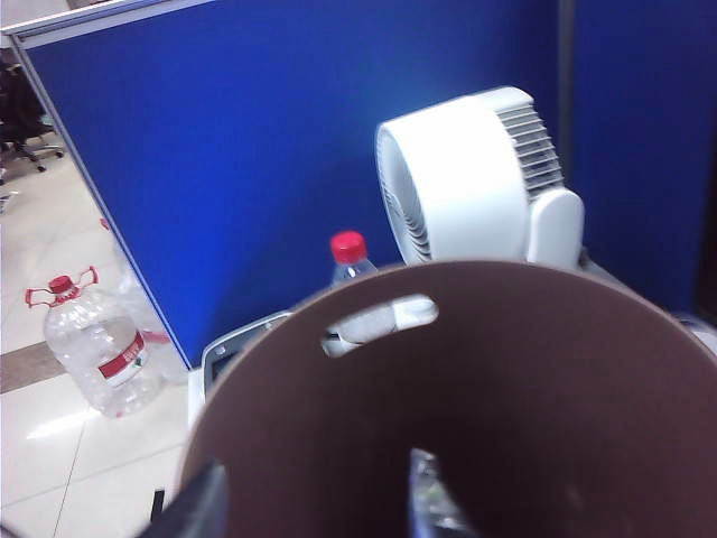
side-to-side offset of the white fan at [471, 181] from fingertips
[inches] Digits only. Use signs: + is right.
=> 3.9
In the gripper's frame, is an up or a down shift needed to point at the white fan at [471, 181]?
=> down
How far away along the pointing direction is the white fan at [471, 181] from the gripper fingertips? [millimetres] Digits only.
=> 385
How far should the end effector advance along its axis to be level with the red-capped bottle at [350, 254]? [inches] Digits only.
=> 14.2
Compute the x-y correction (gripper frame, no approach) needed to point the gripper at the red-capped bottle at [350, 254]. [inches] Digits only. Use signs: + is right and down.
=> [-0.5, 6.5]
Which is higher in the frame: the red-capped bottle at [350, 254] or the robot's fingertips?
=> the red-capped bottle at [350, 254]
